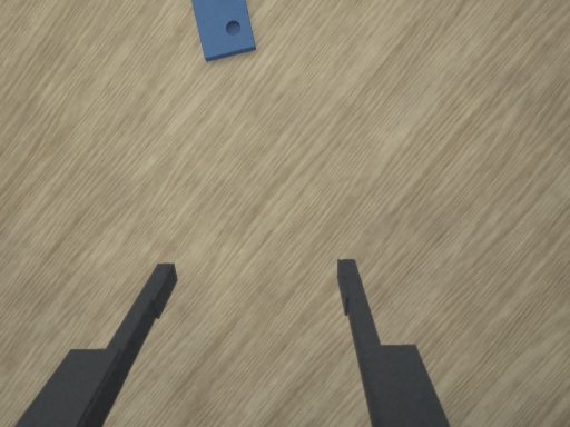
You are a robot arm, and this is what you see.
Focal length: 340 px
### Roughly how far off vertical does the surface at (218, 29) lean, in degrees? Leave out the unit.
90

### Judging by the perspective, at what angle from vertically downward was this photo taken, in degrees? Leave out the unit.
4

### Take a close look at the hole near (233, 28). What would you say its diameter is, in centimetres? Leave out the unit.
1.4

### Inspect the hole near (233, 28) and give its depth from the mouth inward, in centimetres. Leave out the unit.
0.7

